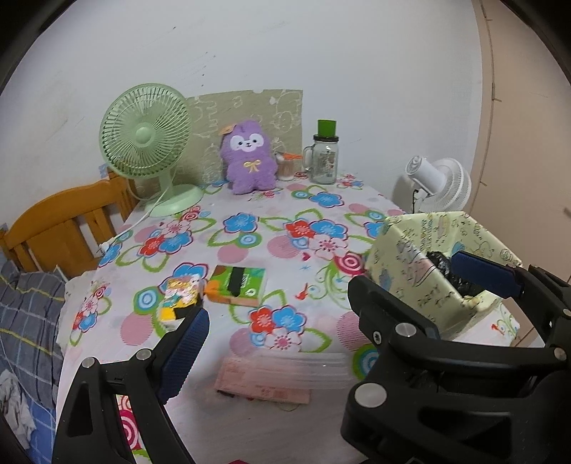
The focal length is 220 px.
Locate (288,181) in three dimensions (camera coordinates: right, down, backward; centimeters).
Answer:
(0.2, -20.7, -64.2)

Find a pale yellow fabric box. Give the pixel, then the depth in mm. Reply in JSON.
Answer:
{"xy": [410, 264], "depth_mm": 214}

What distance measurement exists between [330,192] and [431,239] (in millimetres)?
326

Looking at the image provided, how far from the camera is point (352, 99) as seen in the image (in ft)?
2.00

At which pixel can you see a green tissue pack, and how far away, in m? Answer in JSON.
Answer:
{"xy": [237, 281], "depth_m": 0.279}

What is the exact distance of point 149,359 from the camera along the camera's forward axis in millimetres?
67

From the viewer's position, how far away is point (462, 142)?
2.637 feet

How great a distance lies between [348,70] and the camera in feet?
1.76

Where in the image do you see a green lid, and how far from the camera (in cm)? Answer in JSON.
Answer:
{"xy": [326, 128], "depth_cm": 53.0}

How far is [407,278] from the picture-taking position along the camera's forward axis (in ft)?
0.72

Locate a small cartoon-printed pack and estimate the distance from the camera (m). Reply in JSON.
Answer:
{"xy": [180, 292], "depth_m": 0.262}

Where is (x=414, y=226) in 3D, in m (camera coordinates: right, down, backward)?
(0.178, -0.033, -0.272)

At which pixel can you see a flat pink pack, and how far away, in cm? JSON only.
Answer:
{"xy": [262, 388], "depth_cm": 18.3}

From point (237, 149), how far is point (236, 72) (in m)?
0.26

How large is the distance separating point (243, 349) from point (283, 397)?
73mm

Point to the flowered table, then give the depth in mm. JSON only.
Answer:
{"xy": [321, 314], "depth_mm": 266}

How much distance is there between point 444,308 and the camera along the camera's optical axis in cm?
16.5

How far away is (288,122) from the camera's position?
61.7cm

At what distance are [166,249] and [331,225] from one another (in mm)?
329

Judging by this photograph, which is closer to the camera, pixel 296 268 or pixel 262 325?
pixel 262 325

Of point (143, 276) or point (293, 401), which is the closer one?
point (293, 401)

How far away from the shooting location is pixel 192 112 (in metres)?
0.51

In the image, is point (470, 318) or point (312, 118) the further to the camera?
point (312, 118)
